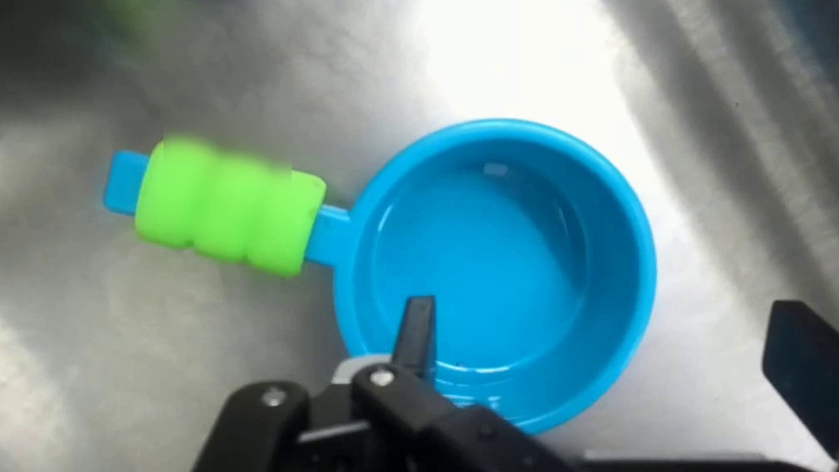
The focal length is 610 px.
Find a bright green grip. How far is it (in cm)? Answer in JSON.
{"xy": [227, 209], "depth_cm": 18.9}
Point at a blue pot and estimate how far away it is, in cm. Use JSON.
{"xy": [493, 259], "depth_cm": 24.7}
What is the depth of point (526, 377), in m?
0.24
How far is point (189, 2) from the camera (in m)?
0.22
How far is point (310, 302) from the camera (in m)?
0.25
